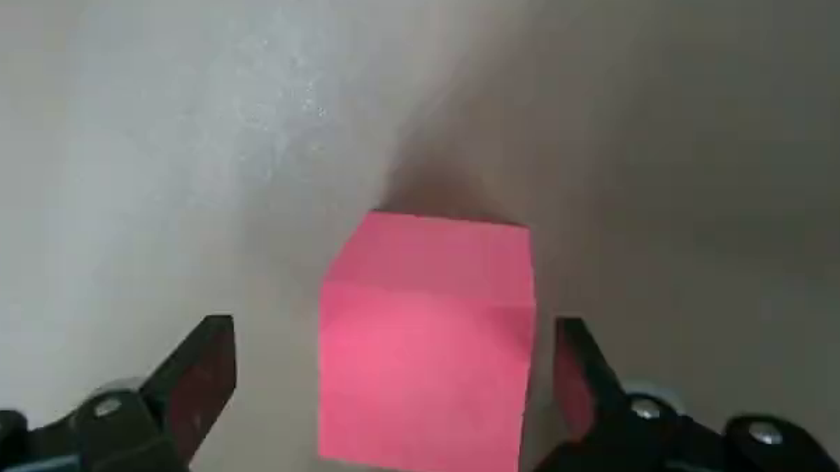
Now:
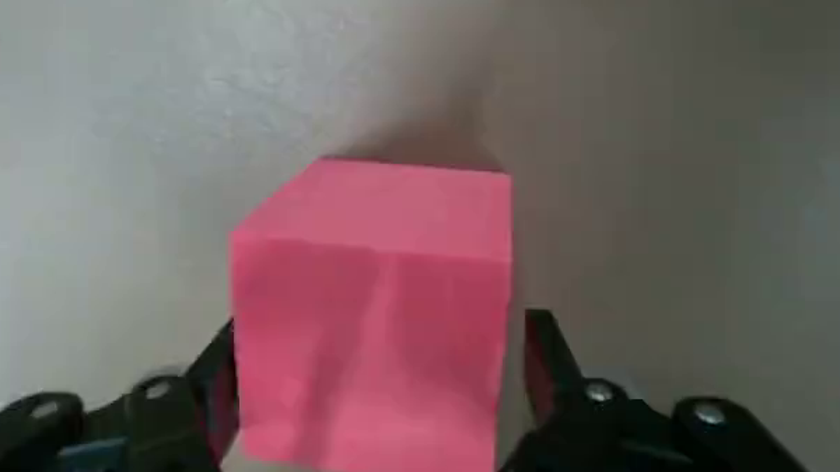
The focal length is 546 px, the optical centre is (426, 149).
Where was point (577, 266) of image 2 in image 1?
[578, 301]
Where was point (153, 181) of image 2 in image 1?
[223, 230]
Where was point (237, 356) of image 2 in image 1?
[320, 380]
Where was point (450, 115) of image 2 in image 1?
[473, 179]
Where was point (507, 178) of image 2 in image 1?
[527, 231]
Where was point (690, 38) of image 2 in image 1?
[667, 120]
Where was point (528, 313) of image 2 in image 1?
on the gripper
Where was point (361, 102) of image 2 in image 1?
[401, 168]
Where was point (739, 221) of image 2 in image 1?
[709, 264]
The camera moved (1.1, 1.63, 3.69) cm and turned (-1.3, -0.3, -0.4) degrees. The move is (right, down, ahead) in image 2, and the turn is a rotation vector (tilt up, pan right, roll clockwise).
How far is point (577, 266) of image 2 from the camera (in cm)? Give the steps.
In image 1: (578, 301)
Lens distortion: small
Without the rotation = (578, 301) rotated by (1.3, 0.3, 0.4) degrees = (579, 289)
Shift in y = 289 − 266 = 23 px
Pixels from centre = 289 − 149 = 140 px
Depth = (focal length × move down − pixels from centre × move ahead) ÷ shift = (546 × 1.63 − 140 × 3.69) ÷ 23 = (889.98 − 516.6) ÷ 23 = 373.38 ÷ 23 = 16.2 cm
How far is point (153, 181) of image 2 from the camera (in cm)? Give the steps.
In image 1: (223, 230)
Lens distortion: small
Without the rotation = (223, 230) rotated by (1.3, 0.3, 0.4) degrees = (226, 216)
Shift in x = 226 − 153 = 73 px
Pixels from centre = 226 − 426 = -200 px
Depth = (focal length × move right − pixels from centre × move ahead) ÷ shift = (546 × 1.1 − (-200) × 3.69) ÷ 73 = (600.6 − (-738)) ÷ 73 = 1338.6 ÷ 73 = 18.3 cm
